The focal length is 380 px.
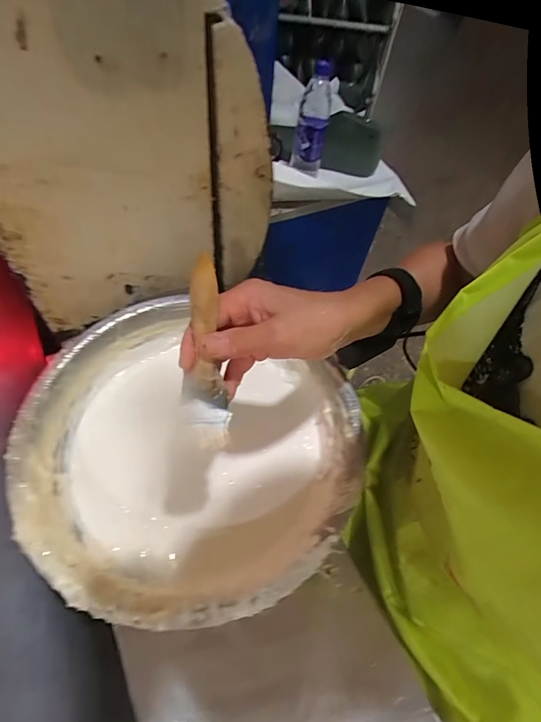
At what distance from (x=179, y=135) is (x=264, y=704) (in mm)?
595

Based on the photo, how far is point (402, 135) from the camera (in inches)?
61.25

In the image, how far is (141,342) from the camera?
1.549ft

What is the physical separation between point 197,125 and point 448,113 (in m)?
1.667

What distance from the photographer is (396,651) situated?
372 millimetres

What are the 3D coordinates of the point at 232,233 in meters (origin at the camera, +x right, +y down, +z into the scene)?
(-0.049, -0.163, 0.492)

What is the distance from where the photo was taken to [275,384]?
477mm

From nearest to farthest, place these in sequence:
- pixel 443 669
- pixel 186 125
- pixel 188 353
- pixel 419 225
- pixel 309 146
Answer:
pixel 188 353 < pixel 443 669 < pixel 186 125 < pixel 309 146 < pixel 419 225

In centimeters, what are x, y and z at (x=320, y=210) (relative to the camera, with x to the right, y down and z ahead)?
(10.9, -32.8, 83.4)

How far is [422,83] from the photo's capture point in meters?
1.459

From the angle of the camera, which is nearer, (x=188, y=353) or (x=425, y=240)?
(x=188, y=353)

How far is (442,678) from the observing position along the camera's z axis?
1.242 ft

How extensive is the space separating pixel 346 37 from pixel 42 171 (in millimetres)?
1213

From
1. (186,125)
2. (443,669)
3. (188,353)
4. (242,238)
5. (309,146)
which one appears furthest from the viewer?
(309,146)

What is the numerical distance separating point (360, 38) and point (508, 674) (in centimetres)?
147.2

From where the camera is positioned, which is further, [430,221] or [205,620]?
[430,221]

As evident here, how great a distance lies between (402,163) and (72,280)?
5.455 feet

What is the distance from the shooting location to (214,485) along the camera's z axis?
0.413 m

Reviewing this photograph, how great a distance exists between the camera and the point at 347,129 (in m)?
0.800

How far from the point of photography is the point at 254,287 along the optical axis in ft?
0.932

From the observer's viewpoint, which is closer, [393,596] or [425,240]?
[393,596]

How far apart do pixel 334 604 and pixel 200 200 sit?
453 millimetres

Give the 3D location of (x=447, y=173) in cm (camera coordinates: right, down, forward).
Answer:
(84.7, -90.1, 183.4)
